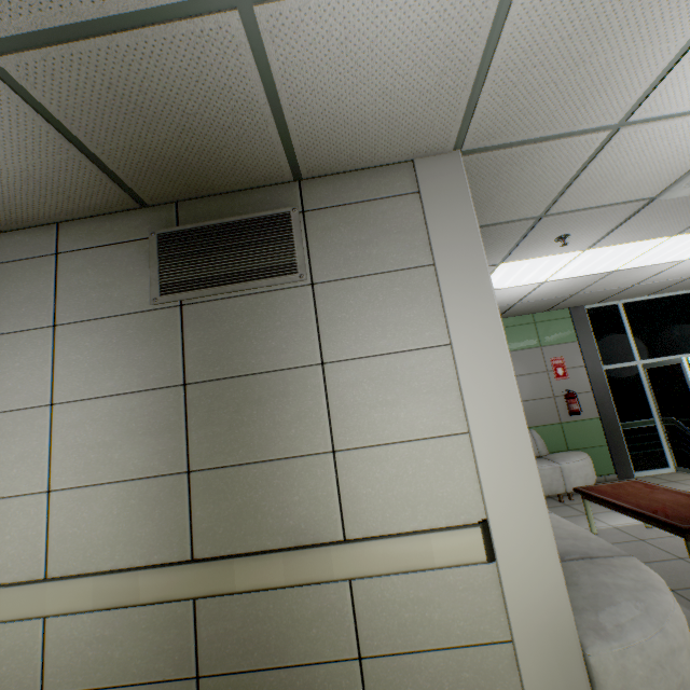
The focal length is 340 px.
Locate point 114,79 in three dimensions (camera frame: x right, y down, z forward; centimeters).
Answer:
(-96, -111, 144)

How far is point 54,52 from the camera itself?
131 cm

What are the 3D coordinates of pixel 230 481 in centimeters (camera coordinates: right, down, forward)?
(-63, 75, 189)

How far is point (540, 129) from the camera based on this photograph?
2.06 meters

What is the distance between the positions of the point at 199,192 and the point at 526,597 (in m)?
2.86

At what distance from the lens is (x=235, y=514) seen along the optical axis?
1851mm

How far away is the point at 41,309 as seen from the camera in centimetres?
217

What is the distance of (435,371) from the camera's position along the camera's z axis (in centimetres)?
192

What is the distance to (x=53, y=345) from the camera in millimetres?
2119

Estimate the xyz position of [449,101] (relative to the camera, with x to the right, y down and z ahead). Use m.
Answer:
(0.54, -1.25, 1.78)

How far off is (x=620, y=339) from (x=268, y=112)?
778cm

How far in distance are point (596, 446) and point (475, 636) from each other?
6.26 metres

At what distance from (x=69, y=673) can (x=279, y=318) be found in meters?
2.11

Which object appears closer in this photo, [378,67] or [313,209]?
[378,67]

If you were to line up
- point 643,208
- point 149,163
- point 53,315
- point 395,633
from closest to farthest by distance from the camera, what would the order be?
point 395,633 → point 149,163 → point 53,315 → point 643,208

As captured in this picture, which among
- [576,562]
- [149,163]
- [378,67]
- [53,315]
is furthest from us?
[576,562]

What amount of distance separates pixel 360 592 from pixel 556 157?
9.56 feet

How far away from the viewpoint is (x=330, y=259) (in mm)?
2096

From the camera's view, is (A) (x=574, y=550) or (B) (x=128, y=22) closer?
(B) (x=128, y=22)

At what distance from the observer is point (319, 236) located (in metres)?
2.13

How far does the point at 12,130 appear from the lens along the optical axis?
5.24 feet

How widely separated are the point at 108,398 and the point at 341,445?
4.59 feet

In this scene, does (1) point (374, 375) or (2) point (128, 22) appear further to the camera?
(1) point (374, 375)
